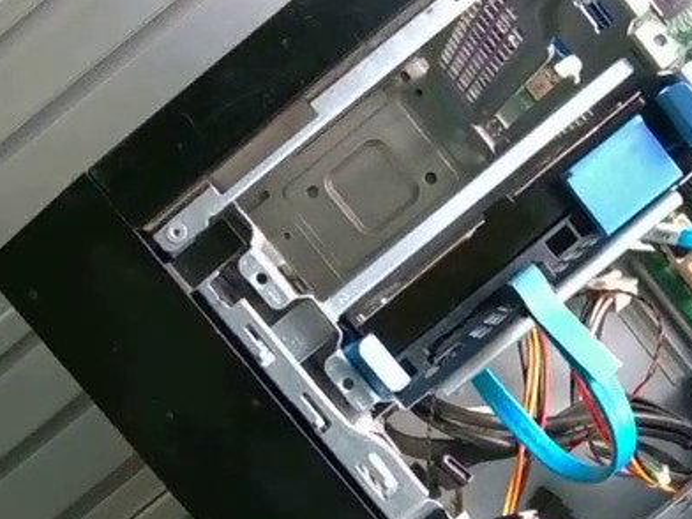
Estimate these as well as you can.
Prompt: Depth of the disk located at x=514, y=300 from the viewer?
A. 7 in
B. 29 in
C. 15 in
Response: A

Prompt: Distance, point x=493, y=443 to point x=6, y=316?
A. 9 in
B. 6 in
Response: A

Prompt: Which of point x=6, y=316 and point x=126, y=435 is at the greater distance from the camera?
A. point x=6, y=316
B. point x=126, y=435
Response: A

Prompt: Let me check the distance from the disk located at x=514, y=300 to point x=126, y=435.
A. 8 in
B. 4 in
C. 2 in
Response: B

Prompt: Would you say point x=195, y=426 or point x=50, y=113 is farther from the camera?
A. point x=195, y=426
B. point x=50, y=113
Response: B

